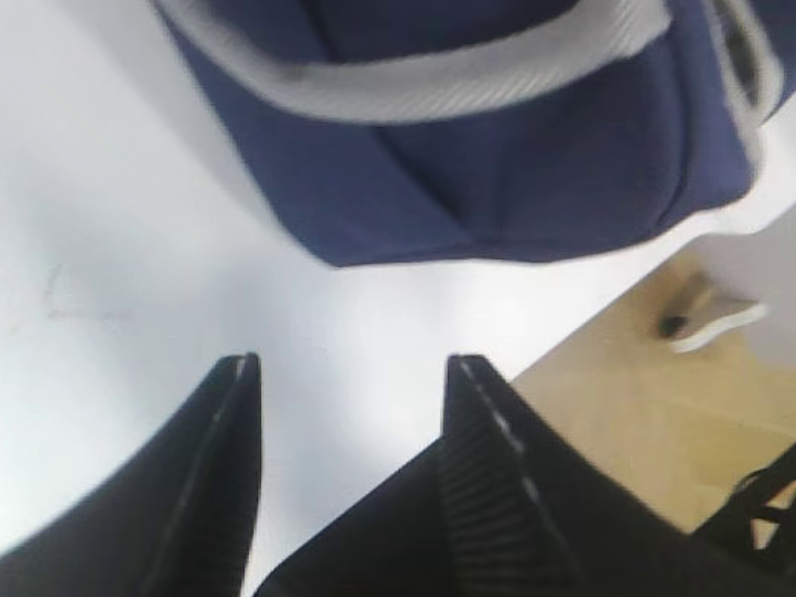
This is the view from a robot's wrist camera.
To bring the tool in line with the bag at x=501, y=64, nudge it right.
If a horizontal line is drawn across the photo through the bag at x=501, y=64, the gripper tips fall below it.
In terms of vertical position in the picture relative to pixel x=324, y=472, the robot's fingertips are further up.
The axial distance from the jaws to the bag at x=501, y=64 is 7 cm.
